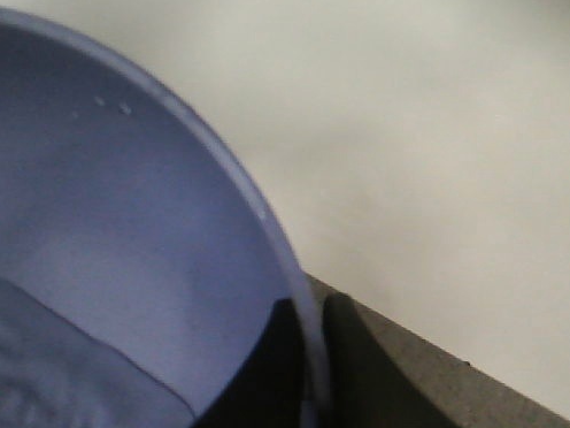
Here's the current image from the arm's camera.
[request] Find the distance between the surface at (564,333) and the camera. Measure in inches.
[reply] Its depth is about 15.2 inches.
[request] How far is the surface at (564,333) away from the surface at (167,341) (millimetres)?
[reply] Best guess: 324 millimetres.
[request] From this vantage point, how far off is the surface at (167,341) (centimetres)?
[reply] It's about 15.7 centimetres away.
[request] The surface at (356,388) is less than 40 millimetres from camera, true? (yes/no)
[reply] no
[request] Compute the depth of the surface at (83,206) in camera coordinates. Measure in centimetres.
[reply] About 15.7 centimetres from the camera.
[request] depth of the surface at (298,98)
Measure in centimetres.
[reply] Approximately 30.8 centimetres.
